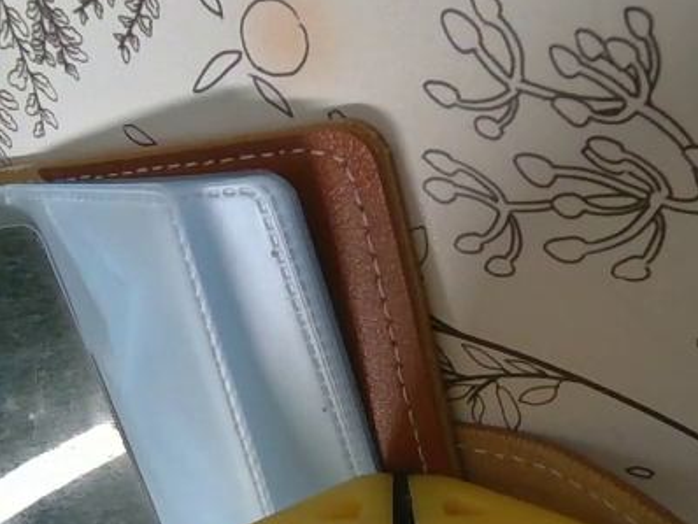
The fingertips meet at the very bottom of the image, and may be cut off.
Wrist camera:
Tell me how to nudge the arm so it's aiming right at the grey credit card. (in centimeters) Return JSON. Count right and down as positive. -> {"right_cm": -6.6, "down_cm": 2.0}
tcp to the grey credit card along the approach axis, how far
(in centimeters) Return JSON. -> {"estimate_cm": 1.6}
